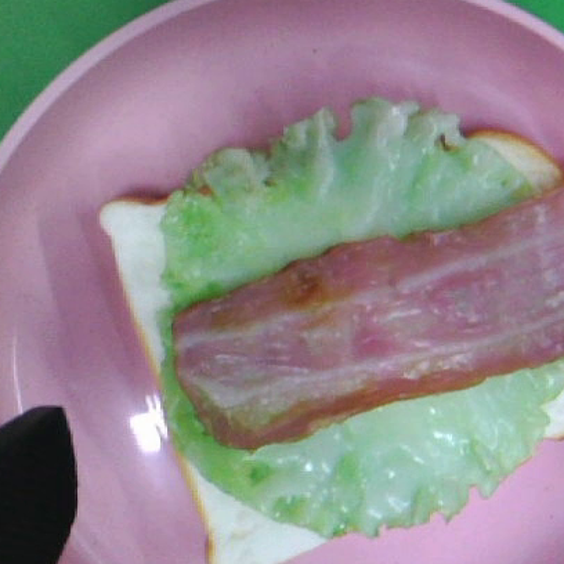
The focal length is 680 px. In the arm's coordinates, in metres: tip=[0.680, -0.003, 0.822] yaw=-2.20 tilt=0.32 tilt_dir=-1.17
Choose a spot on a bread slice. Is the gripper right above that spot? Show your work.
Bread slice: at (248, 542)
Where the gripper would land: (300, 376)
Offset right in the picture ≈ -0.012 m
Offset up in the picture ≈ -0.046 m
Picture right, in the arm's axes = (cos(yaw), sin(yaw)) = (cos(-2.20), sin(-2.20)) = (-0.589, -0.808)
Picture up, in the arm's axes = (-sin(yaw), cos(yaw)) = (0.808, -0.589)
Move = offset right · picture right + offset up · picture up = -0.012 · (-0.589, -0.808) + (-0.046) · (0.808, -0.589) = (-0.030, 0.037) m
Target = tip + move = (0.680, -0.003) + (-0.030, 0.037) = (0.650, 0.034) m
Distance to move = √((-0.030)² + 0.037²) = 0.048 m
Lined up (within 0.02 m)? 0.048 ≥ 0.02, so no
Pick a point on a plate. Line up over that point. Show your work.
Plate: at (243, 55)
Where the gripper would land: (300, 376)
Offset right in the picture ≈ -0.013 m
Offset up in the picture ≈ 0.083 m
Picture right, in the arm's axes = (cos(yaw), sin(yaw)) = (cos(-2.20), sin(-2.20)) = (-0.589, -0.808)
Picture up, in the arm's axes = (-sin(yaw), cos(yaw)) = (0.808, -0.589)
Move = offset right · picture right + offset up · picture up = -0.013 · (-0.589, -0.808) + 0.083 · (0.808, -0.589) = (0.075, -0.038) m
Target = tip + move = (0.680, -0.003) + (0.075, -0.038) = (0.755, -0.041) m
Distance to move = √(0.075² + (-0.038)²) = 0.084 m
Lined up already (within 0.02 m)? 0.084 ≥ 0.02, so no
